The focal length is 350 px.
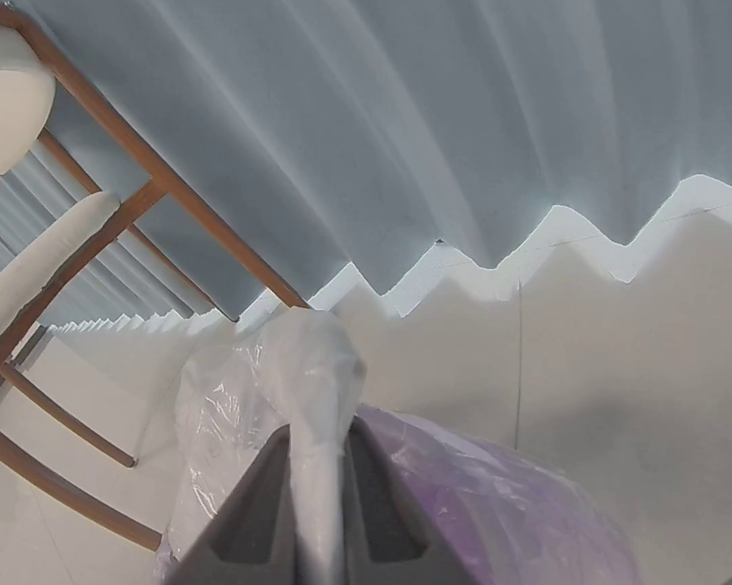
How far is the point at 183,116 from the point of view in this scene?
45.7 centimetres

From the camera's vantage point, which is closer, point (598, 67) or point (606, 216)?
point (598, 67)

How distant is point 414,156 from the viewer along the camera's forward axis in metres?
0.43

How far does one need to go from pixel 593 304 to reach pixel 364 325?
356 mm

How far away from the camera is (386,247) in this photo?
0.56 meters

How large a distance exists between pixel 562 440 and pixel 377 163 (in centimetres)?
41.9

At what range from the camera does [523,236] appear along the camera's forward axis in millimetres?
496

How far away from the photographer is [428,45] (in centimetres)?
31.3

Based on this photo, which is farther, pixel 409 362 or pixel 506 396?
pixel 409 362

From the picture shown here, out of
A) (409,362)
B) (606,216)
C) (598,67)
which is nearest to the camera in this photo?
(598,67)

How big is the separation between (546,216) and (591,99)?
26.8 centimetres

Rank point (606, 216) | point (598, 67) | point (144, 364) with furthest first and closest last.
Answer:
point (144, 364)
point (606, 216)
point (598, 67)

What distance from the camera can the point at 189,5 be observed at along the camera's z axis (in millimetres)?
291

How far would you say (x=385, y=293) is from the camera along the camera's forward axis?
0.60m

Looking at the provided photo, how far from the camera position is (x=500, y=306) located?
49.5 cm

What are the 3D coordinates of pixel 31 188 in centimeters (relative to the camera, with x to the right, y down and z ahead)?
(-87.1, -24.9, 64.6)

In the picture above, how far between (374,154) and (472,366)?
320mm

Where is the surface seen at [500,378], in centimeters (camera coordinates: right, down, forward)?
(16.8, 10.8, 42.8)

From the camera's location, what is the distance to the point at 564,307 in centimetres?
43.9

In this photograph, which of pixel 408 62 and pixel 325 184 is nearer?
pixel 408 62

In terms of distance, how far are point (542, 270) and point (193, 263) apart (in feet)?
2.19

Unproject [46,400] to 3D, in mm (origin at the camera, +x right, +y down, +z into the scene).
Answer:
(-610, 235, 513)

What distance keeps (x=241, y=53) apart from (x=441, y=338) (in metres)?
0.47
